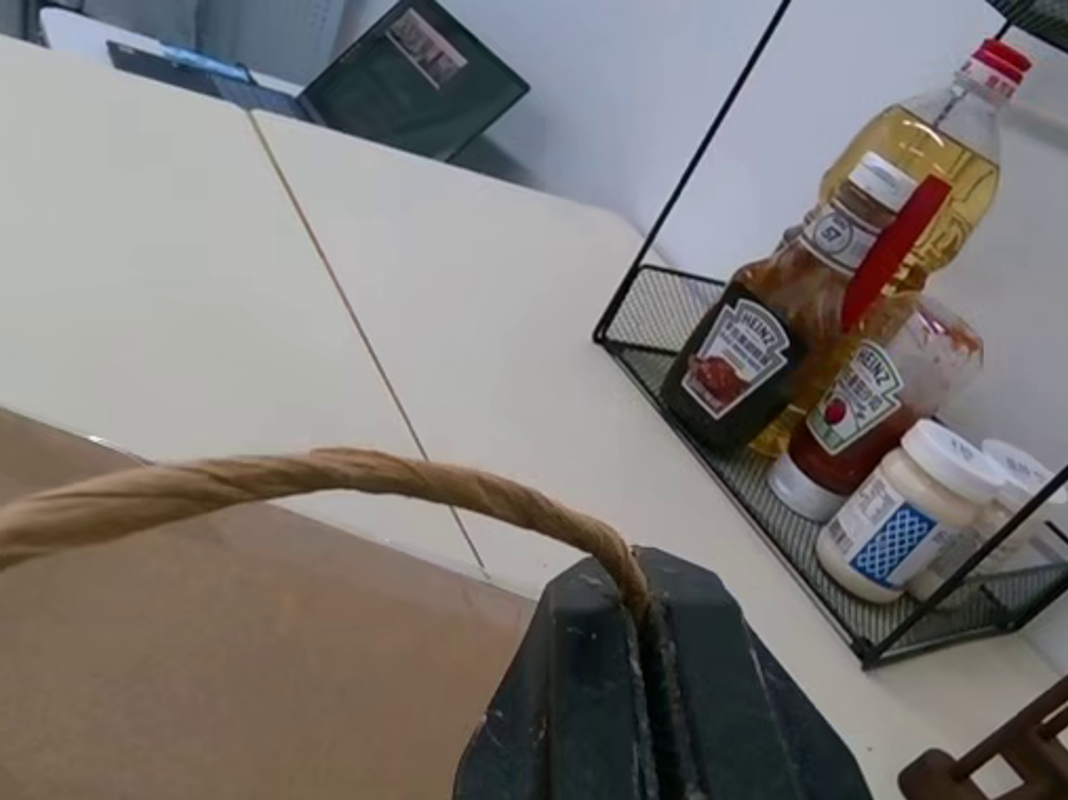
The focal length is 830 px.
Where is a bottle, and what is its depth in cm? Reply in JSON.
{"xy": [767, 335], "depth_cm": 48.9}
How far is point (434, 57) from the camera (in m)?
1.022
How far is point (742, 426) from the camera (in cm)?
51.6
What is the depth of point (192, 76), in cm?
102.1
